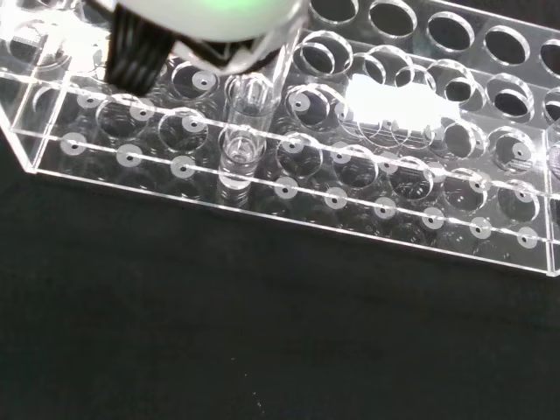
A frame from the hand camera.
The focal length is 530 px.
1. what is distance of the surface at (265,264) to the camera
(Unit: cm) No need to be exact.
24 cm
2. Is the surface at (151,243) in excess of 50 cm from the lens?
No
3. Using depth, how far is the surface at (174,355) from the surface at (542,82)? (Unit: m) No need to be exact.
0.19 m
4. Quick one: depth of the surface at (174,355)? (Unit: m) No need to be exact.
0.22 m
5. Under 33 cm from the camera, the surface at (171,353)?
Yes
